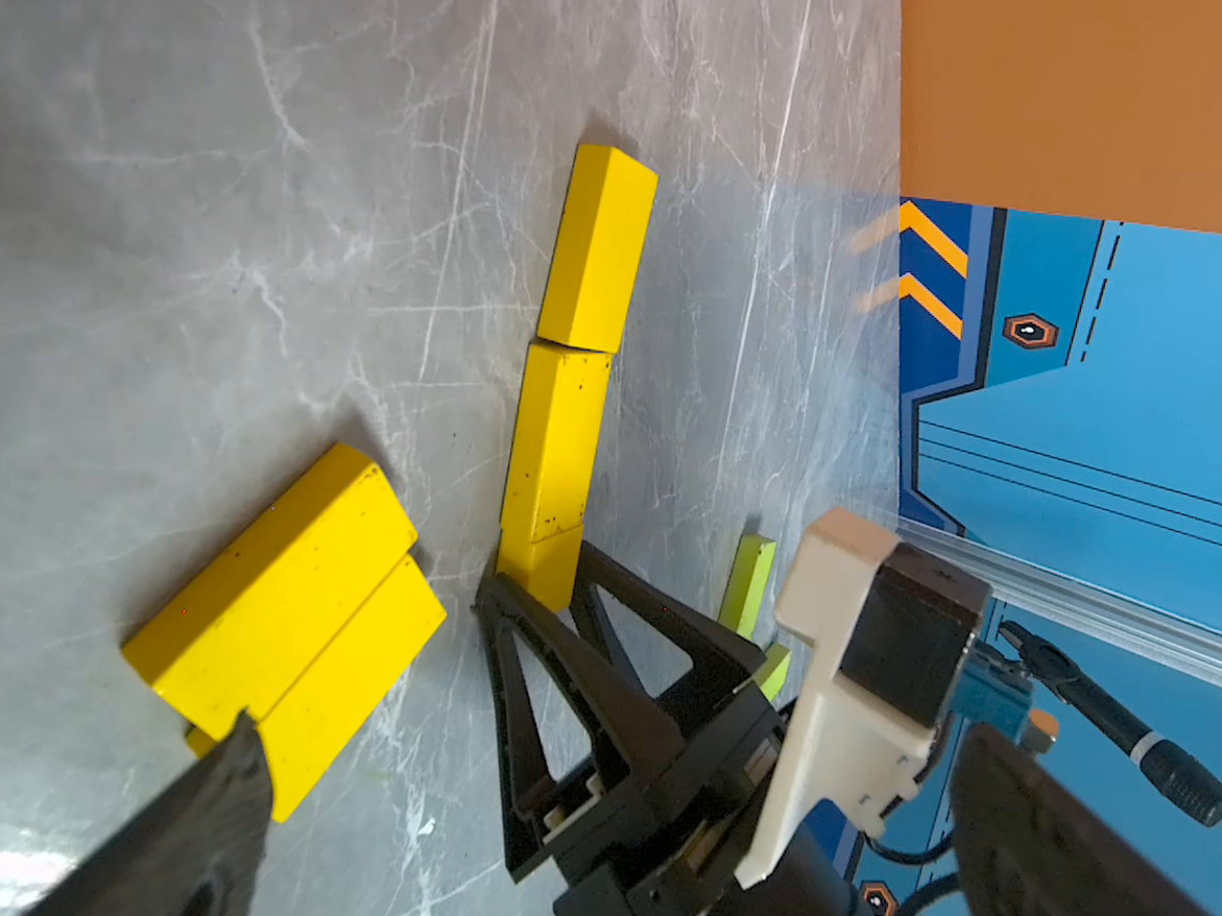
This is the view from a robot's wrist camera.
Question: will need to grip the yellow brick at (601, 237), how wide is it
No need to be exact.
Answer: 0.03 m

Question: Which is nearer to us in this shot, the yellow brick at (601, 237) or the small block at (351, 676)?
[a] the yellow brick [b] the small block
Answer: [b]

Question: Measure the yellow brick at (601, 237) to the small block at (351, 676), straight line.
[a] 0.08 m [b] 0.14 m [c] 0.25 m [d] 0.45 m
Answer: [b]

